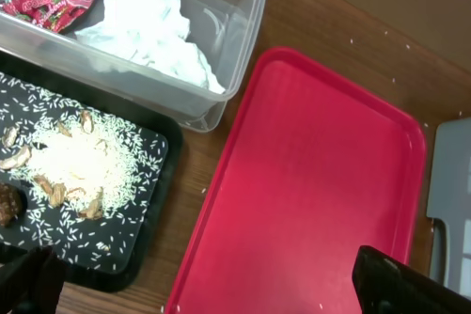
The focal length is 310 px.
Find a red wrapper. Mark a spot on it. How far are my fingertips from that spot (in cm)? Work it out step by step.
Where the fingertips would meet: pixel (205, 262), depth ≈ 9.5 cm
Red wrapper: pixel (50, 4), depth ≈ 35.1 cm
Forward = object depth - fingertip depth = 35.1 - 9.5 = 25.6 cm
Right of the fingertips ≈ -18.3 cm
Down from the fingertips ≈ -20.8 cm
Total distance = √(forward² + right² + down²) = √(25.6² + (-18.3)² + (-20.8)²) = 37.7 cm
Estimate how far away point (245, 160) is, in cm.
39.2
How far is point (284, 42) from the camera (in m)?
0.447
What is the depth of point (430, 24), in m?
0.512
